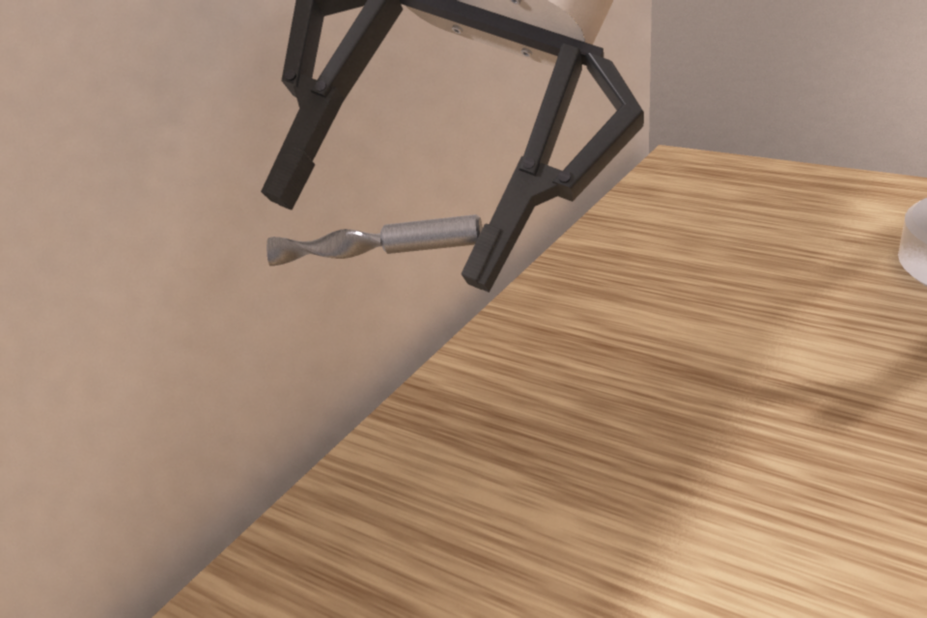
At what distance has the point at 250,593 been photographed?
0.412m

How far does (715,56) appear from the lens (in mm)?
3455

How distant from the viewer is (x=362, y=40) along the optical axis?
37.2 centimetres

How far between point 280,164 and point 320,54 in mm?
103

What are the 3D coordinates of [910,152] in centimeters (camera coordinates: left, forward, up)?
(-125.7, 251.1, 44.2)

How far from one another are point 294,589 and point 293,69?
233 mm

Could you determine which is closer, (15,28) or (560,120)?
(15,28)

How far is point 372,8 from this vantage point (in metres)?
0.373

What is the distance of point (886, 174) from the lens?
0.740 metres

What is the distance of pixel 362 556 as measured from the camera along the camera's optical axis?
1.394 feet

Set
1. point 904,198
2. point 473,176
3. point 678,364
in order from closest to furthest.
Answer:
point 678,364
point 473,176
point 904,198

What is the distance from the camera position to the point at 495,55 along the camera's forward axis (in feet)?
1.920

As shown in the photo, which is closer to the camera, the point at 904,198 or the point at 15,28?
the point at 15,28

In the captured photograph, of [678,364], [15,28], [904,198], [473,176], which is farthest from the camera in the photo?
[904,198]

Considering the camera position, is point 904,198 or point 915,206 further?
point 904,198

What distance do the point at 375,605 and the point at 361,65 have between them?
238mm

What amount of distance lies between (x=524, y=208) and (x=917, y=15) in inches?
157.62

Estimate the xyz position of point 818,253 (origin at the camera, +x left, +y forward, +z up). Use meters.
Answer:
(-0.253, 0.636, 0.040)

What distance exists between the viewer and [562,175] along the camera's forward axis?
0.339m

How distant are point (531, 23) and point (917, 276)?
0.364 m

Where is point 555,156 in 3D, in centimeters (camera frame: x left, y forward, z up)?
(-7.2, 69.2, 11.8)

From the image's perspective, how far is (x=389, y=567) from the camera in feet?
1.371

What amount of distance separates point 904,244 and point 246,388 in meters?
0.440
